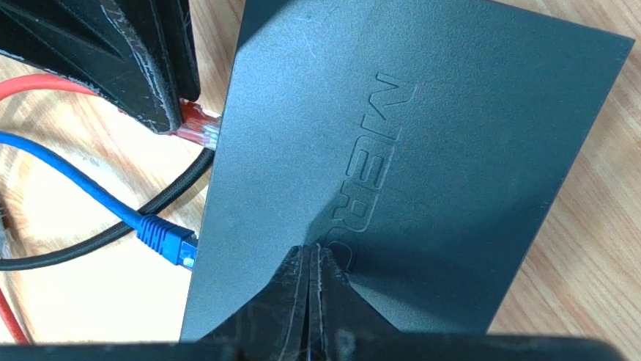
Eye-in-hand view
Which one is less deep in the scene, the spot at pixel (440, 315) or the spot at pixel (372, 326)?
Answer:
the spot at pixel (372, 326)
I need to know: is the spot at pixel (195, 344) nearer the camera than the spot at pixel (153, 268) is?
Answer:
yep
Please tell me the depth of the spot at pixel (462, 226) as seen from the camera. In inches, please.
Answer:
about 5.2 inches
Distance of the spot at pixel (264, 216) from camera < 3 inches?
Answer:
nope
